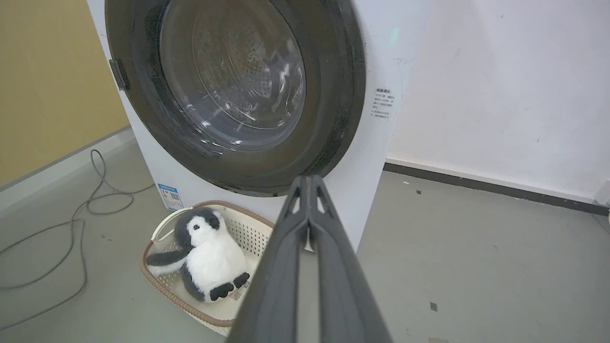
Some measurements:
Weighing the surface at (x=559, y=98) against the surface at (x=373, y=105) for camera distance, the nearer is the surface at (x=373, y=105).
Of the surface at (x=513, y=233) and the surface at (x=513, y=39), the one farther from the camera is the surface at (x=513, y=233).
From the lens, the surface at (x=434, y=118) is about 84.3 cm away.
The surface at (x=108, y=234) and the surface at (x=513, y=39) sit about 136.4 cm from each other.
The surface at (x=108, y=234) appears at a camera distance of 70.6 cm.
From the viewpoint of this photo, the surface at (x=370, y=28) is 31.8 cm away.
The surface at (x=513, y=233) lies at a distance from the surface at (x=559, y=98) of about 46.3 cm.
